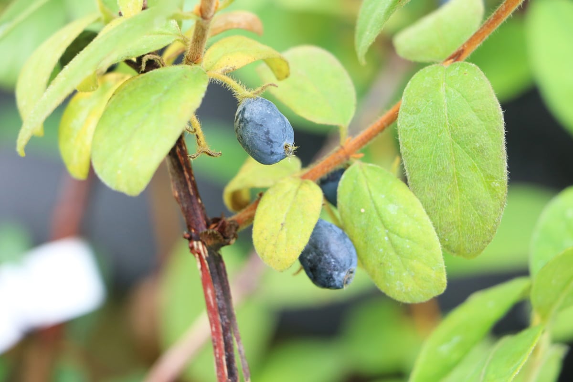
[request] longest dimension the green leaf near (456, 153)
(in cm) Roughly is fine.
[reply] approximately 4 cm
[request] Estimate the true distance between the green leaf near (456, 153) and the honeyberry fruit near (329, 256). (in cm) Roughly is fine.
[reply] approximately 3 cm
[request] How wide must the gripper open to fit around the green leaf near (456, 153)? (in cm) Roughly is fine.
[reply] approximately 2 cm
